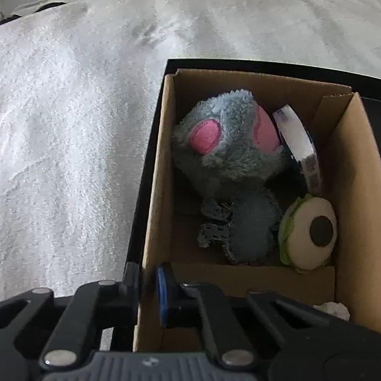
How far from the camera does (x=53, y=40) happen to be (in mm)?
399

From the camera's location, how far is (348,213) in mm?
207

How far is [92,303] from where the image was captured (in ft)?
0.273

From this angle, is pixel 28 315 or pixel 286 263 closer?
pixel 28 315

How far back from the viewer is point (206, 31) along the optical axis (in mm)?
386

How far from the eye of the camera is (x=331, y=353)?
5.9 cm

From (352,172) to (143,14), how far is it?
0.386 meters

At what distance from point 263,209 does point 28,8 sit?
5.384 ft

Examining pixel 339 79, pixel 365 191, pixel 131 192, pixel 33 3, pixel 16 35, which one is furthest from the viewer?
pixel 33 3

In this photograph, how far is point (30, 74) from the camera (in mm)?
368

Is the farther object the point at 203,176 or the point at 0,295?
the point at 0,295

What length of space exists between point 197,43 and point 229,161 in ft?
0.842

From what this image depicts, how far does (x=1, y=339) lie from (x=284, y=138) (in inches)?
7.87

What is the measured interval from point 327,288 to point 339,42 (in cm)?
35.3

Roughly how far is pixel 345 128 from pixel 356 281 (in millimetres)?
115

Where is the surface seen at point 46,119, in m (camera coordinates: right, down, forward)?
(-0.169, -0.087, 0.325)

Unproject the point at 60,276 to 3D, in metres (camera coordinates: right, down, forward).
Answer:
(-0.109, 0.073, 0.232)

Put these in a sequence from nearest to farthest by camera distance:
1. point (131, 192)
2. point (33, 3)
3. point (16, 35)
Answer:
1. point (131, 192)
2. point (16, 35)
3. point (33, 3)

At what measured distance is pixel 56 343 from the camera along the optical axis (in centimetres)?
6.0

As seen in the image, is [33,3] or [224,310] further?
[33,3]

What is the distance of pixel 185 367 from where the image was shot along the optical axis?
5.7 centimetres

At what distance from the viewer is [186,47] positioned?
369 mm

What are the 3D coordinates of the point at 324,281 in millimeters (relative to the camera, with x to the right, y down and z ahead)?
(106, 69, 212)
